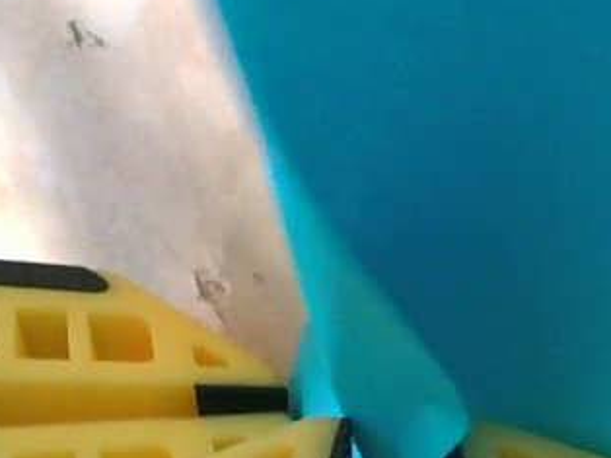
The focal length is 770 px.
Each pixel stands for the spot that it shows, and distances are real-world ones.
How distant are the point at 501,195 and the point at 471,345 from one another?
2.2 cm

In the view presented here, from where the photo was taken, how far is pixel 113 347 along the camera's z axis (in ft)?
0.44

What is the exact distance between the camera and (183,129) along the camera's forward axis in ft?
0.45

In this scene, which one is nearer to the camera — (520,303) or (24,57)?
(520,303)

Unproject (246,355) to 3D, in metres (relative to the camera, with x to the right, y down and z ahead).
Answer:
(-0.010, 0.021, 0.134)

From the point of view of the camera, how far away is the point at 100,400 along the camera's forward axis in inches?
4.76

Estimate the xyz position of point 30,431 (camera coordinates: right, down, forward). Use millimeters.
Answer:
(-37, 27, 110)

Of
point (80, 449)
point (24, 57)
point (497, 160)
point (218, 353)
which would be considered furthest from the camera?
point (24, 57)

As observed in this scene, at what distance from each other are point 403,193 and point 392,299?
17 millimetres

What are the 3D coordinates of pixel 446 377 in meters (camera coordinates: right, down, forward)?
(0.019, 0.020, 0.105)

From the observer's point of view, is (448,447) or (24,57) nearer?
(448,447)

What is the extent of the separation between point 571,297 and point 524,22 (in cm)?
3.2

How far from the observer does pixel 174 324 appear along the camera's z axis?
0.13 m

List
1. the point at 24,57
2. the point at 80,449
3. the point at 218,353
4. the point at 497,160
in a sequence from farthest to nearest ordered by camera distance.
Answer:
the point at 24,57, the point at 218,353, the point at 80,449, the point at 497,160

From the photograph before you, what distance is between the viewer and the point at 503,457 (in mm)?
80

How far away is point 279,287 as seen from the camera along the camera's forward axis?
0.13m

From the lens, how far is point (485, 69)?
86 mm

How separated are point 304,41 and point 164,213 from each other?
0.06 m

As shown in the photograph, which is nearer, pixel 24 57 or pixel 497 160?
pixel 497 160

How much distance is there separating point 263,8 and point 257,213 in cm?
3.5

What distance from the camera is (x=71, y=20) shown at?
5.95 inches

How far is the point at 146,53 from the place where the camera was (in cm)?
13.6

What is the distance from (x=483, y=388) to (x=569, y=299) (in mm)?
20
